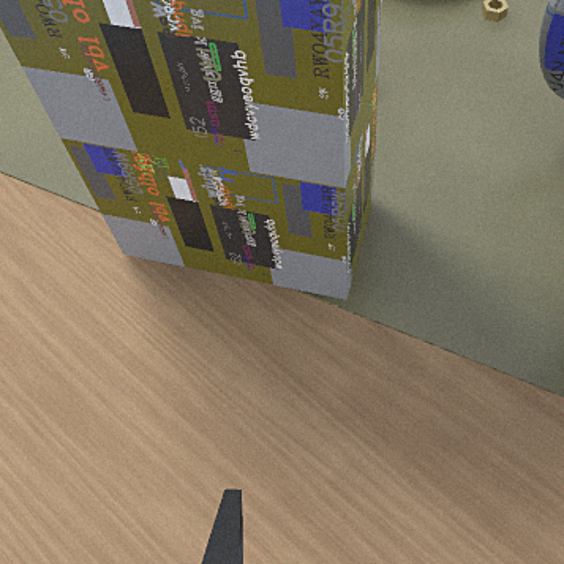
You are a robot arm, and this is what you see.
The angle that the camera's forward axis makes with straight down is 30 degrees.
